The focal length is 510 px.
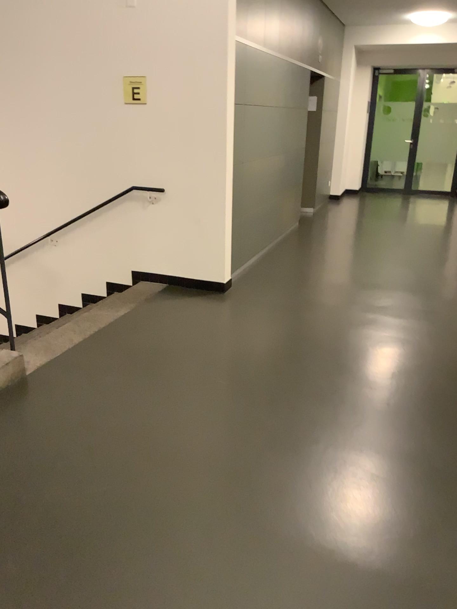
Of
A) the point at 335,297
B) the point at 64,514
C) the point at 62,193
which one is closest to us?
the point at 64,514

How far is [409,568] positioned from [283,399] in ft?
3.87

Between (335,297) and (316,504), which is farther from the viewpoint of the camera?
(335,297)

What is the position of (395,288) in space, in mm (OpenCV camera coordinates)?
(1561, -93, 4707)

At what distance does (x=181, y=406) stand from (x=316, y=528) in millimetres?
1043

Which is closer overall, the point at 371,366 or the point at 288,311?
the point at 371,366

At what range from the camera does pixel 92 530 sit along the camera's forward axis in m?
1.91

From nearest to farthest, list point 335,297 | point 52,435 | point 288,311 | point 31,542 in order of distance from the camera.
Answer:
point 31,542 → point 52,435 → point 288,311 → point 335,297

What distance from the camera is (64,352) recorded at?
335cm

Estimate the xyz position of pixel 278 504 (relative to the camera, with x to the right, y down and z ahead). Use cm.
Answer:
(21, 84, 206)

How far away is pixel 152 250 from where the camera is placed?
15.6ft

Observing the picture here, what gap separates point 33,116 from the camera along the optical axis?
185 inches

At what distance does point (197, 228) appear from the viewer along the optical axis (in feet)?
14.8

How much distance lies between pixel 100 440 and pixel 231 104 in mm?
2893

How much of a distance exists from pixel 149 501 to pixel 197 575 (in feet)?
1.33

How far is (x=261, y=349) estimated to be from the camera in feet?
11.3

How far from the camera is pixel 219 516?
6.55ft

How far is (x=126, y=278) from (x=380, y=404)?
2.94 m

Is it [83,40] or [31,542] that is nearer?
[31,542]

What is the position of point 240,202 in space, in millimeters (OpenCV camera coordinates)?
(123, -911, 4812)

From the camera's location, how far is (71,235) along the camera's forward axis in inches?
196

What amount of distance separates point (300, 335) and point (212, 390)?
3.29 ft

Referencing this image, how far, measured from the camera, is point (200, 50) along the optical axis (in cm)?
400
